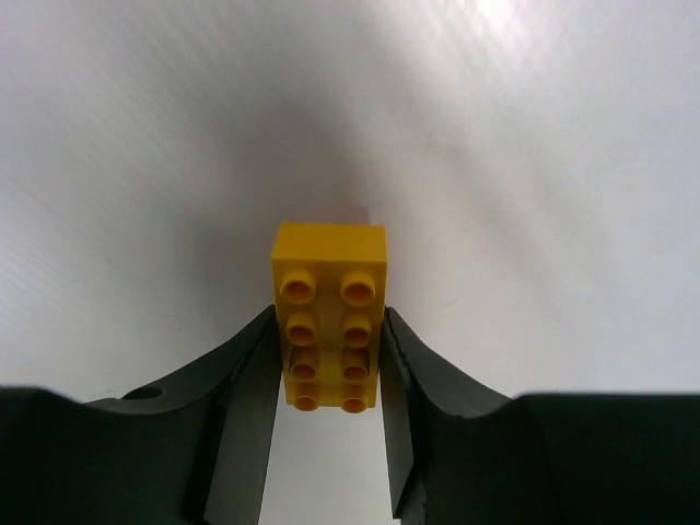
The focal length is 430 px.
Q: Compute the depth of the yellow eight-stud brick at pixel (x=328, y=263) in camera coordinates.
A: 0.114 meters.
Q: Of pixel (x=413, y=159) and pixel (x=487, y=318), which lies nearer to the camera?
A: Pixel (x=413, y=159).
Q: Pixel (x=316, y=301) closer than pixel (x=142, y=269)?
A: Yes.
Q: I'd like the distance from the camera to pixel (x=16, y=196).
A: 0.137 meters.
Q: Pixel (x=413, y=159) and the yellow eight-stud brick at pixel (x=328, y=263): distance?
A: 0.044 meters.
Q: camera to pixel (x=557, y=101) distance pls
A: 0.121 meters.
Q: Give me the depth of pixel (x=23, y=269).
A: 0.151 meters.
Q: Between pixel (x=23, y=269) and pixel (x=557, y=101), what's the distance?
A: 0.185 meters.
